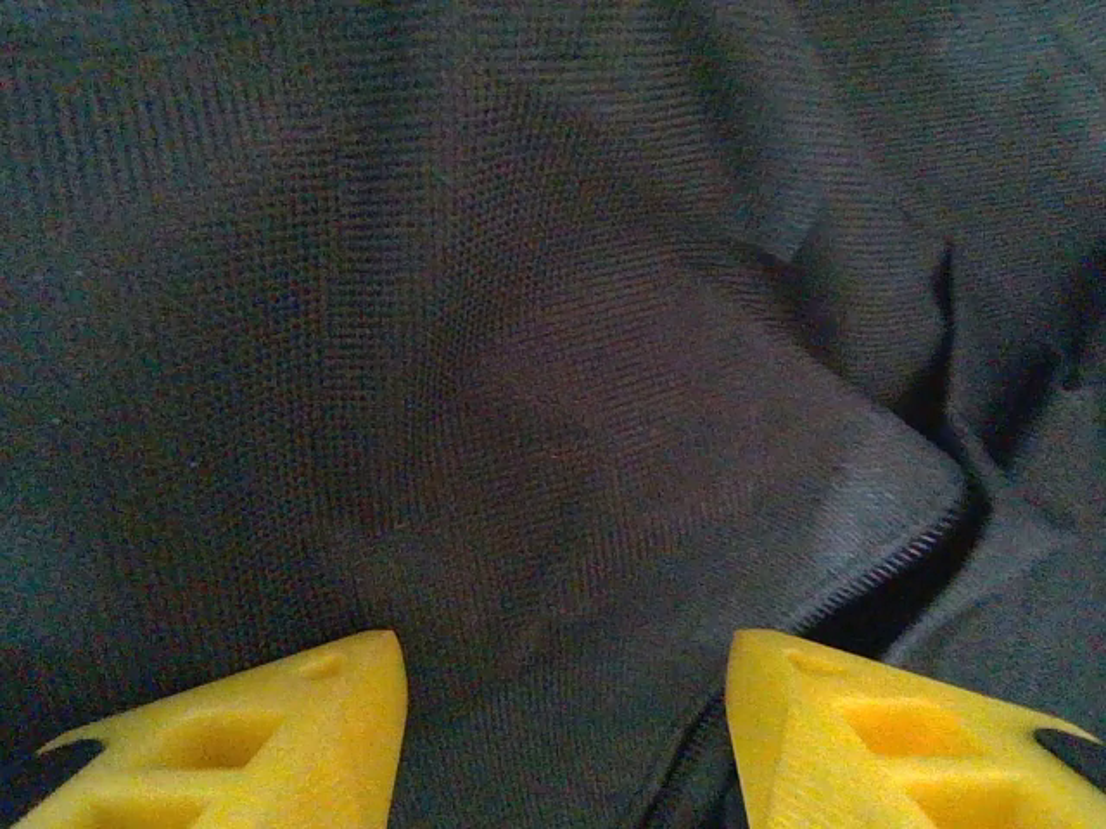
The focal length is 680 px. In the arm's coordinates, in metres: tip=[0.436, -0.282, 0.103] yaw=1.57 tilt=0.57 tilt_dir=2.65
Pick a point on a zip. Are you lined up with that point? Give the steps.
Zip: pixel (864, 579)
Going straight down, the gripper lands at: (545, 644)
Offset right in the image: about 0.060 m
Offset up in the image: about 0.006 m
Image right, in the arm's axes = (cos(yaw), sin(yaw)) = (cos(1.57), sin(1.57)) = (0.001, 1.000)
Image up, in the arm's axes = (-sin(yaw), cos(yaw)) = (-1.000, 0.001)
Move = offset right * image right + offset up * image up = 0.060 * (0.001, 1.000) + 0.006 * (-1.000, 0.001) = (-0.006, 0.060) m
Goal = tip + move = (0.436, -0.282) + (-0.006, 0.060) = (0.430, -0.222) m
Distance to move = sqrt((-0.006)^2 + 0.060^2) = 0.060 m
Lined up (within 0.02 m)? 0.060 >= 0.02, so no
